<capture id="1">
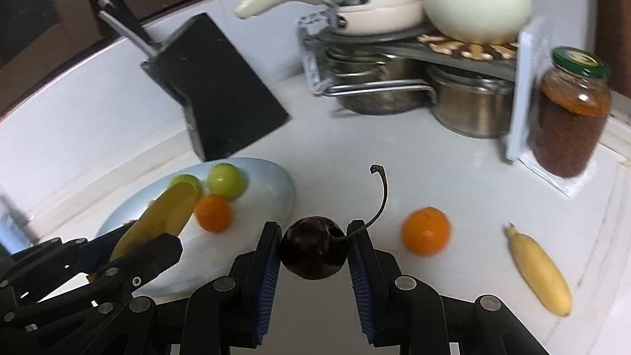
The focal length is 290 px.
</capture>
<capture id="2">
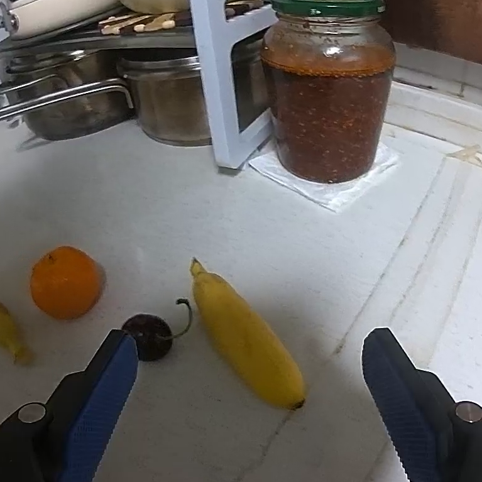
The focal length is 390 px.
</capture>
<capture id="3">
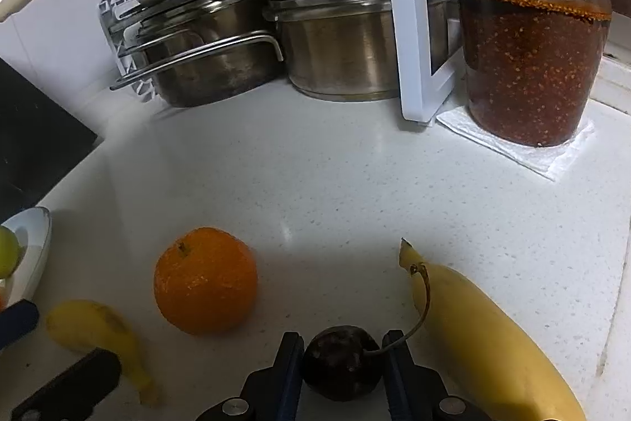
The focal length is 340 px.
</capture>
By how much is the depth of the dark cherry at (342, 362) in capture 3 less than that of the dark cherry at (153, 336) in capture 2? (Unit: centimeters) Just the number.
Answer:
9
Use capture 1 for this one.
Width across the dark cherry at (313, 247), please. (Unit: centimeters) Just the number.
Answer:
3
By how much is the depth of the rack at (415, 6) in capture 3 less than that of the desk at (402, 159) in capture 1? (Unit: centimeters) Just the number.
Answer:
23
